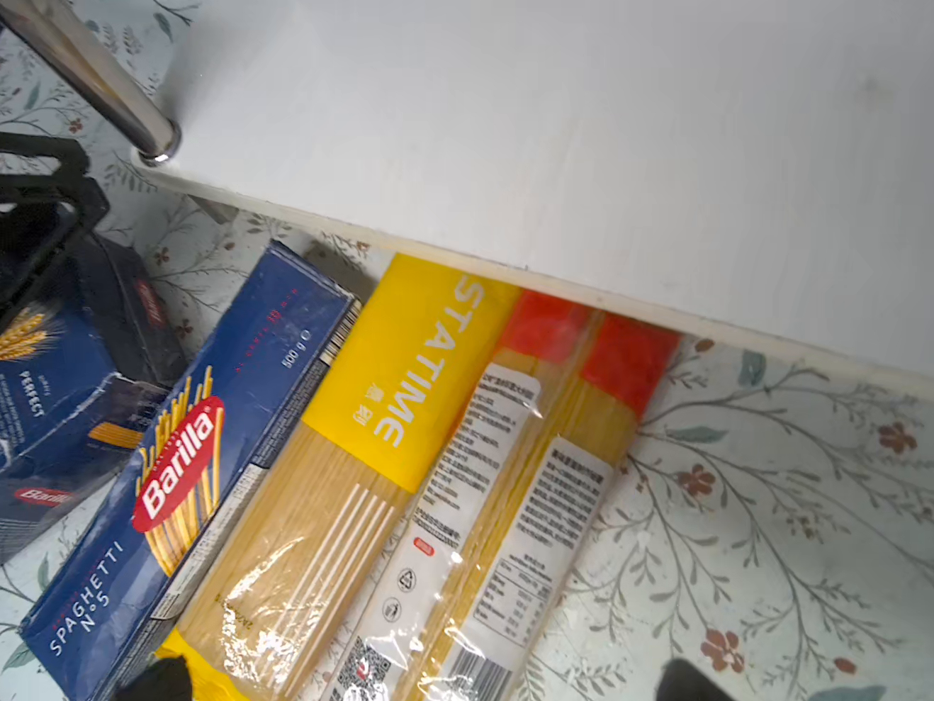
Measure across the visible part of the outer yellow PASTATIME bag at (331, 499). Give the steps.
Actual span ≈ 7.4 cm
Edges: (273, 468), (390, 530)
Span in pixels = √((390 - 273)² + (530 - 468)²) = 132 px
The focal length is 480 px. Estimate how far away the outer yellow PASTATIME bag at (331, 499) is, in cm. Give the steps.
Depth = focal length · actual span / span in pixels = 480 · 7.4 / 132 = 26.9 cm
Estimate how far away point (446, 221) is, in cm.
23.4
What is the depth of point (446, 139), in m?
0.244
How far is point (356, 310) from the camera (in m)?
0.281
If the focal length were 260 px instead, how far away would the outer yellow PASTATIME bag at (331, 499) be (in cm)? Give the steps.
Depth = focal length · actual span / span in pixels = 260 · 7.4 / 132 = 14.6 cm
